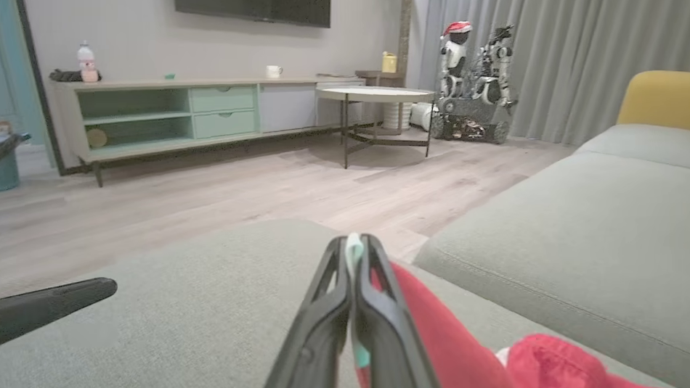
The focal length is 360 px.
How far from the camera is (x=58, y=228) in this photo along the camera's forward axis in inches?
55.17

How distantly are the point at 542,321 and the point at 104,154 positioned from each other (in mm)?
2082

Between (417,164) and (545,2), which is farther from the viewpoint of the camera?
(545,2)

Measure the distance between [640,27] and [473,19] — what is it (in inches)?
55.56

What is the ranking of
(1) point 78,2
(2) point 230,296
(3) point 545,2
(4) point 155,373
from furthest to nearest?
(3) point 545,2 > (1) point 78,2 > (2) point 230,296 > (4) point 155,373

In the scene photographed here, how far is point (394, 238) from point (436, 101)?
97.42 inches

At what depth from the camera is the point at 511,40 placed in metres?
3.403

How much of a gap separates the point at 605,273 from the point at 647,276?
2.19 inches

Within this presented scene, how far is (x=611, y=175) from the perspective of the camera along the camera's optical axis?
3.215 ft

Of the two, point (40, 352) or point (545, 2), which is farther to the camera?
point (545, 2)

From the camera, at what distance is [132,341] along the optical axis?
0.340 metres

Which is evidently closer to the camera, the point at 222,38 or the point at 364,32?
the point at 222,38

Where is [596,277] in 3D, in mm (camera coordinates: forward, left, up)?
(505, -368, -122)

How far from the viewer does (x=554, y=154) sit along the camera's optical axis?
9.626 feet

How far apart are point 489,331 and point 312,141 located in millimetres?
2829

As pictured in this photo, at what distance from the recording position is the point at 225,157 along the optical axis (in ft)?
8.150

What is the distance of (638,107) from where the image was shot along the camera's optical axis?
2.274m

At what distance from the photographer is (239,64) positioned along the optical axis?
257.8cm

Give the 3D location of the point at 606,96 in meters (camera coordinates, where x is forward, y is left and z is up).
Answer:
(3.056, -2.243, 0.837)

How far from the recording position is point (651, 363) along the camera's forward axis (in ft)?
1.343

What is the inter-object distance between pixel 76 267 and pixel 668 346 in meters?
1.451

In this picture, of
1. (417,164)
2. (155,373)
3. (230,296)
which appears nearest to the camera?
(155,373)

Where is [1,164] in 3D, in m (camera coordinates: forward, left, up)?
(1.714, 1.662, 0.146)
